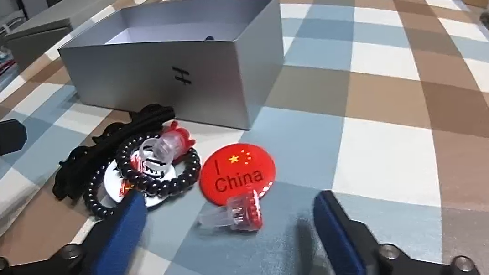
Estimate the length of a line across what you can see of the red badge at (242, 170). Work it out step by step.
True size ~ 4.3 cm
Opposite edges: (199, 182), (274, 163)
Size in the image = sqrt((274 - 199)**2 + (182 - 163)**2) = 77 px
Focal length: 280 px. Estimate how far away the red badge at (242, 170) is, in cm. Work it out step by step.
Distance from the camera = focal length * true size / size in the image = 280 * 4.3 / 77 = 15.6 cm
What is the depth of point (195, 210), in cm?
14.4
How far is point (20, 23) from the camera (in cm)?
134.9
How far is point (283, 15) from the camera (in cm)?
34.9
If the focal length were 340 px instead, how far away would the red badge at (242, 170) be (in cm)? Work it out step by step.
Distance from the camera = focal length * true size / size in the image = 340 * 4.3 / 77 = 19.0 cm
